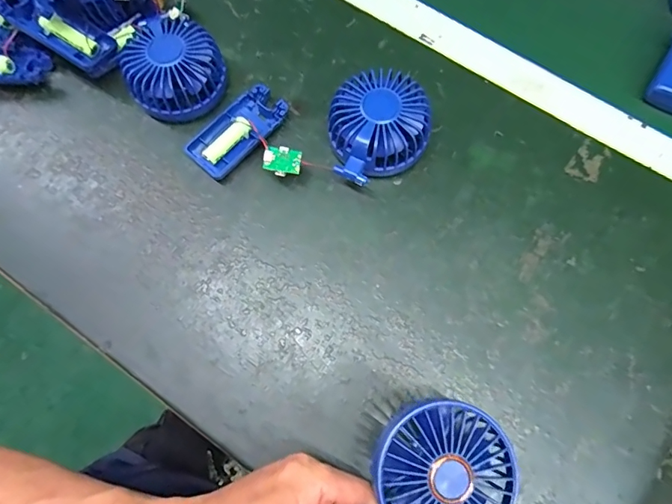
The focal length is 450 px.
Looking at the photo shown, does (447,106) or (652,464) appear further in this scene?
(447,106)

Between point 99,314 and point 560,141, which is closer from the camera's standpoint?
point 99,314

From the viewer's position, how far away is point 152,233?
0.39 metres

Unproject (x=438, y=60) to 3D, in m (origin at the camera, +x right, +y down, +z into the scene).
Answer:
(0.099, -0.185, 0.436)

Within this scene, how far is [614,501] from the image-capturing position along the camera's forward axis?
32.1 cm

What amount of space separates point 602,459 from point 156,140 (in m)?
0.45

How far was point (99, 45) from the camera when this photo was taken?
41.1 cm

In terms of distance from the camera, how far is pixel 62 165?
406 mm

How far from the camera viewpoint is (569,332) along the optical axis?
0.36 m

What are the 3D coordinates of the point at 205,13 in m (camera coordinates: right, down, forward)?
(-0.133, -0.243, 0.460)

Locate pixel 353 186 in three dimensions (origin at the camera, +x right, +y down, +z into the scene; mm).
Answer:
(15, -57, 396)

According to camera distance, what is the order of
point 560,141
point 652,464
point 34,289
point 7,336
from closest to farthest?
point 652,464
point 34,289
point 560,141
point 7,336

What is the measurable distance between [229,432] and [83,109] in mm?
324

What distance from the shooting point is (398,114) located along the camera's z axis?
0.37 m

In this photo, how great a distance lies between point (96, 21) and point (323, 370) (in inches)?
14.99

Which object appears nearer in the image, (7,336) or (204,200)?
(204,200)

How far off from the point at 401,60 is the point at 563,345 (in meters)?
0.29

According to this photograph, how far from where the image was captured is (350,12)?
449 mm

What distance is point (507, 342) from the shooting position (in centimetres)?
35.7

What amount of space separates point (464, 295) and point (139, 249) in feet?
0.90

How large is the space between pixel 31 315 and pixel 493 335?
45.34 inches

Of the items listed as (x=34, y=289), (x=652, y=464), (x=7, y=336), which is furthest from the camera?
(x=7, y=336)

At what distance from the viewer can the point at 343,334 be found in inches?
14.22
